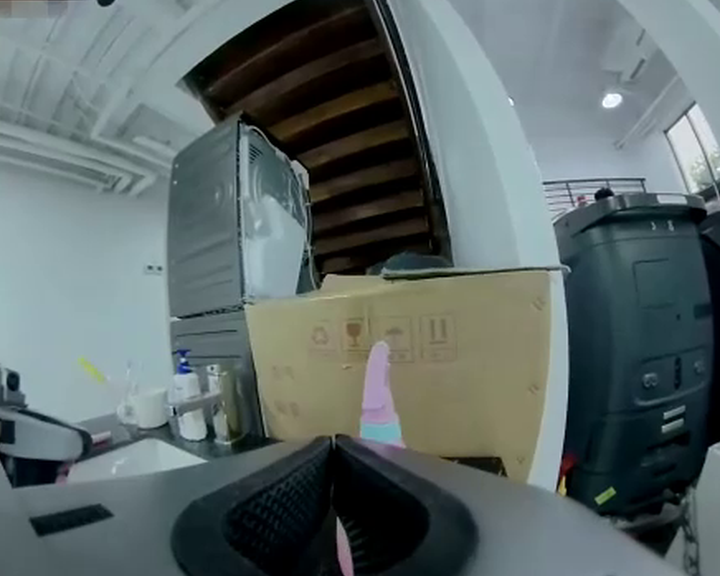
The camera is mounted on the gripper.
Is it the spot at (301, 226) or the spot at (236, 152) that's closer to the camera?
spot at (236, 152)
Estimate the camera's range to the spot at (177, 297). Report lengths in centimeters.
91.4
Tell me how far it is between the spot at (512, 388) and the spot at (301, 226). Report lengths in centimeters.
106.0
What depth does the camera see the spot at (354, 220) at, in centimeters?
212.6
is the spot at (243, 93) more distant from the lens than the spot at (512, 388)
Yes.
